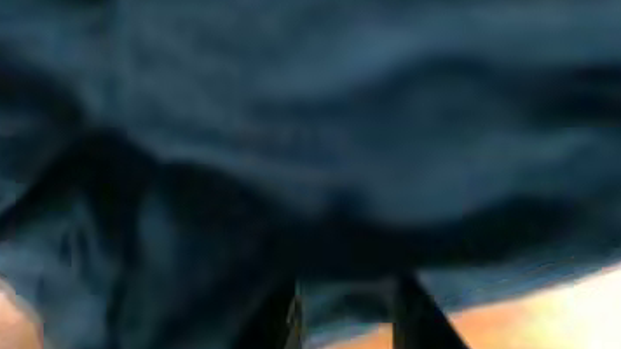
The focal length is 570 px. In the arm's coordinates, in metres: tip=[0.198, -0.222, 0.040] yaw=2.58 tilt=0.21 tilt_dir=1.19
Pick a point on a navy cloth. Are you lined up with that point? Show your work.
Navy cloth: at (368, 37)
Spot straight below the gripper: (342, 119)
Gap right in the picture ≈ 0.006 m
Gap up in the picture ≈ 0.023 m
Picture right, in the arm's axes = (cos(yaw), sin(yaw)) = (cos(2.58), sin(2.58)) = (-0.846, 0.533)
Picture up, in the arm's axes = (-sin(yaw), cos(yaw)) = (-0.533, -0.846)
Move = gap right · picture right + gap up · picture up = 0.006 · (-0.846, 0.533) + 0.023 · (-0.533, -0.846) = (-0.017, -0.016) m
New position = tip + move = (0.198, -0.222) + (-0.017, -0.016) = (0.181, -0.238) m
Length of the move = √((-0.017)² + (-0.016)²) = 0.023 m
Lined up (within 0.02 m)? 0.023 ≥ 0.02, so no
